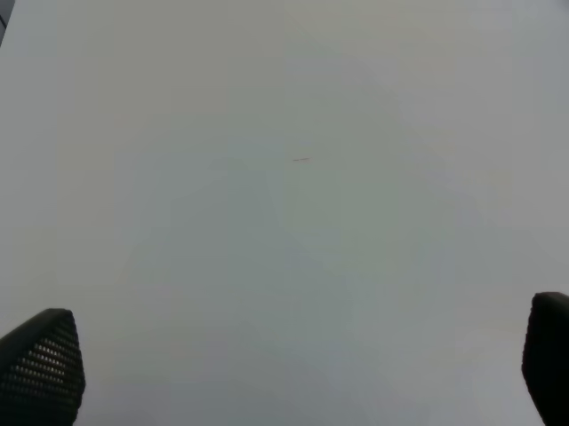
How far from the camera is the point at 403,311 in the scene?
0.379m

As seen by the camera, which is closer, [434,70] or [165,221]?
[165,221]

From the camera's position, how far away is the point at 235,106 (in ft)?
1.604

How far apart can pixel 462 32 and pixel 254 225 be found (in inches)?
11.37

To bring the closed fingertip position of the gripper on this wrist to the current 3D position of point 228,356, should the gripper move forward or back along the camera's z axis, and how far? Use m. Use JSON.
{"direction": "forward", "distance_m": 0.247}

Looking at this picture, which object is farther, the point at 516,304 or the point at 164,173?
the point at 164,173

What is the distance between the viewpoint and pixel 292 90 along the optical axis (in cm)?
49.6

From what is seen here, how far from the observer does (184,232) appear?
421 millimetres

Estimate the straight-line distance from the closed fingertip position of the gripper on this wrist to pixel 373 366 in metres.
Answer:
0.256

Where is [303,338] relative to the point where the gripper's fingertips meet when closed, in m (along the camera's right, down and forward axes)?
(0.008, 0.057, 0.251)

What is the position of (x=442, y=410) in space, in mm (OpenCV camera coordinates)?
(97, 123, 343)

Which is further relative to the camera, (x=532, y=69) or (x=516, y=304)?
(x=532, y=69)

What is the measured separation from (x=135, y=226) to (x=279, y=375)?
0.536 ft

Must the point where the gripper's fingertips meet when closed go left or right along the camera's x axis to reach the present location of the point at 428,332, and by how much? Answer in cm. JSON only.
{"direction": "right", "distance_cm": 9.3}

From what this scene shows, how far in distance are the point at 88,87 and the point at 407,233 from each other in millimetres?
321

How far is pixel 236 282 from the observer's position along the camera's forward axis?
39.6 cm

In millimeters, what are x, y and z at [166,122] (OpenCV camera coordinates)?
(-107, -81, 481)

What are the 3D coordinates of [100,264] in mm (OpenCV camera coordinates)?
(-140, 37, 409)

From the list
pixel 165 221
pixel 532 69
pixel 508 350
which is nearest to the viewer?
pixel 508 350

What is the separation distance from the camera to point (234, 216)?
1.400 ft

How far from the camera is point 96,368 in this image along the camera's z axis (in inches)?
14.42

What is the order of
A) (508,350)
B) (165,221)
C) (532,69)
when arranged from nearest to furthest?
(508,350), (165,221), (532,69)

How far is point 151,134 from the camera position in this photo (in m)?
0.475

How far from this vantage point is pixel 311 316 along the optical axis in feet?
1.245

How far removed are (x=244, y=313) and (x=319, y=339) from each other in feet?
0.182

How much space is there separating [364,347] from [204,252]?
0.137 m

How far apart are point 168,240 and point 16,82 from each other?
0.239 m
